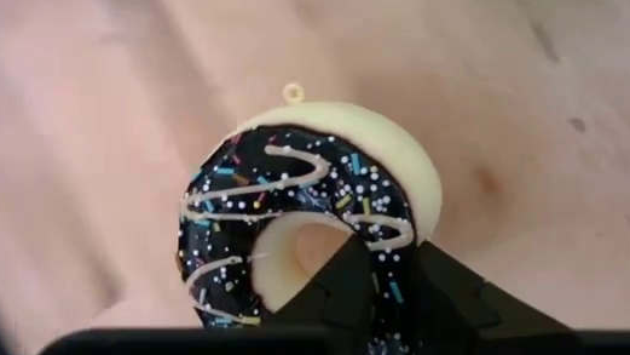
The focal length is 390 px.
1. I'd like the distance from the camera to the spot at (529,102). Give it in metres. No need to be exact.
About 0.12 metres
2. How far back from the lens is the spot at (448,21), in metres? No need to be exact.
About 0.13 metres
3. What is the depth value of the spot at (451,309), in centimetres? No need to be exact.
About 6 centimetres
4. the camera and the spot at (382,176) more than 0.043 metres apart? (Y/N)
Y
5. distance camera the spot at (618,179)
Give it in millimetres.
About 114 millimetres
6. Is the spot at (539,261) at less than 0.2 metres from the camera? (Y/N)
Y
